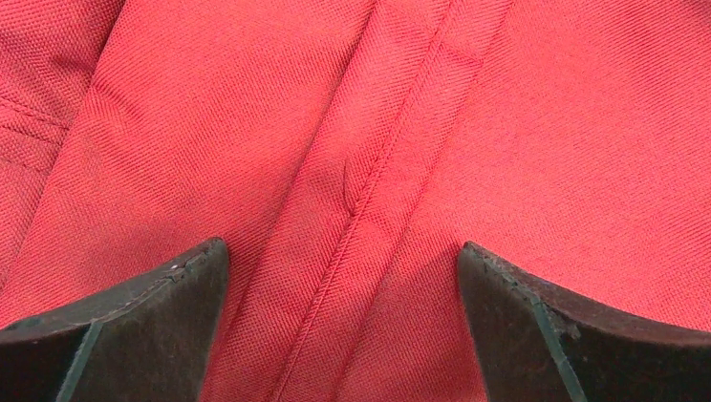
Between the spot at <255, 197> and the spot at <530, 293>, which is further from where the shot was taken? Answer in JSON.
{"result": "spot at <255, 197>"}

Camera-to-spot at <61, 254> range? Report lengths in millimetres. Answer in JSON.
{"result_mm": 132}

How far from the camera would you say the spot at <389, 276> is? Report lengths in millimetres. Answer in JSON.
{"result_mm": 142}

What is the depth value of the spot at <356, 210>? Report lengths in millimetres. Answer in JSON.
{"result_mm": 135}

Distance, the spot at <356, 210> to the spot at <61, 254>? Report lengths in millimetres. Answer in JSON.
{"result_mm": 98}

What distance is the spot at <192, 146> from the camera at? Report lengths in millimetres. Answer in JSON.
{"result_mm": 134}

how far away is the spot at <312, 117> from the camera in this shot
Report lengths in millimetres. Answer in JSON.
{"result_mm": 141}

